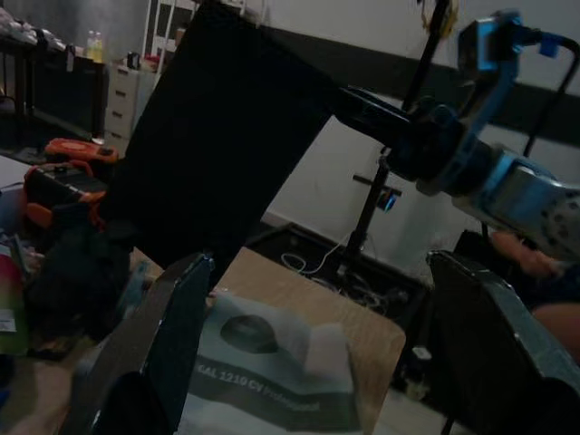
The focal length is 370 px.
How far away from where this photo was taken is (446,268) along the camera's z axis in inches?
3.80

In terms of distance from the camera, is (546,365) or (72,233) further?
(72,233)

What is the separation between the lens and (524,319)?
7.3 centimetres

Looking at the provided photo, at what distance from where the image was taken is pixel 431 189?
0.293m

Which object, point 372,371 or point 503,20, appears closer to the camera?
point 503,20

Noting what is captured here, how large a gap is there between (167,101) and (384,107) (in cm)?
19.1

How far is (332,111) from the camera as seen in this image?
0.980 ft

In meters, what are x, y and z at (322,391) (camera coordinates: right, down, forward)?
(0.024, 0.147, 0.302)

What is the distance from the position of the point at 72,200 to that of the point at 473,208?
1.274 feet

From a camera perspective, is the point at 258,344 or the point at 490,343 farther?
the point at 258,344

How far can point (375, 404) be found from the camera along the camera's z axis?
32.6cm

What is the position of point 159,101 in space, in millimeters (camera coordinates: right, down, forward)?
(-122, -102, 332)

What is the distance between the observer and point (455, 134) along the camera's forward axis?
0.279 m

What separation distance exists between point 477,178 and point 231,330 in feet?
0.816

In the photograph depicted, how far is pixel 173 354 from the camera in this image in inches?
2.97

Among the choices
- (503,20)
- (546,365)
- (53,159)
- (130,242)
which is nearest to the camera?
(546,365)

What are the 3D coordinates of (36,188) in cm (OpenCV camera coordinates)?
(-27.5, -2.7, 39.1)

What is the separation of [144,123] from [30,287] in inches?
6.65

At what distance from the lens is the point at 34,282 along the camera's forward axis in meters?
0.296

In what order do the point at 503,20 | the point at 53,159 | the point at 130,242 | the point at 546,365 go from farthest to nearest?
the point at 53,159
the point at 130,242
the point at 503,20
the point at 546,365

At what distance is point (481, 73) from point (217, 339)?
30.5 cm

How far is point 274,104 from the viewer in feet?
1.018

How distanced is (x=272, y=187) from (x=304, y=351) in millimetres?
157
